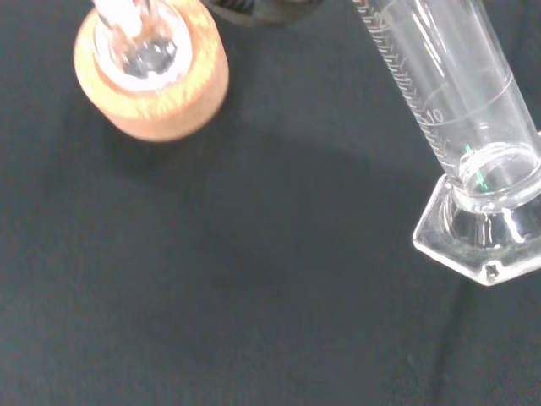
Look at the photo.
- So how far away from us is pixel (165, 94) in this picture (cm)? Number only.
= 27.0
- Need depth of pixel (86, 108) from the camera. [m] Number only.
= 0.308
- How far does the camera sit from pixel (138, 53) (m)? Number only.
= 0.264
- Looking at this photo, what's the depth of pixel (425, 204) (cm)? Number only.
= 27.6
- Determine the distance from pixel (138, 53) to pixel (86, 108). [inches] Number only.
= 2.5
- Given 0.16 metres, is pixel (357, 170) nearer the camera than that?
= no
